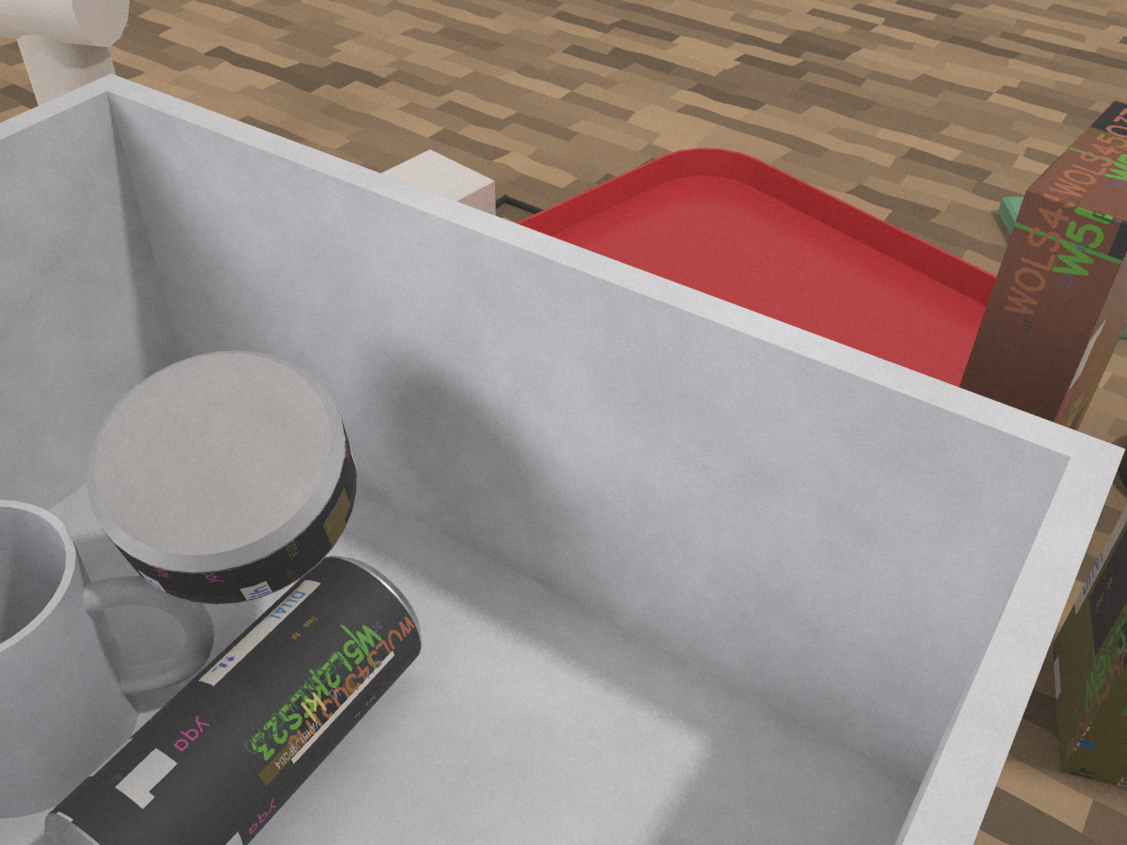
**Question:** The can @ (223,476) is how far from the mug @ (69,661)? (in centimetres) Use a full sentence.
**Answer:** In the real scene, the mug @ (69,661) and the can @ (223,476) are separated by 8.1 cm, point to point.

**Question:** The spot at (201,231) is how far from the box @ (1060,283)? (in centimetres) Use a full sentence.
**Answer:** In the real scene, the box @ (1060,283) and the spot at (201,231) are separated by 33.7 cm, point to point.

**Question:** The spot at (786,213) is how far from the spot at (1020,733)? (in centimetres) Use a full sentence.
**Answer:** In the real scene, the spot at (1020,733) and the spot at (786,213) are separated by 37.3 cm, point to point.

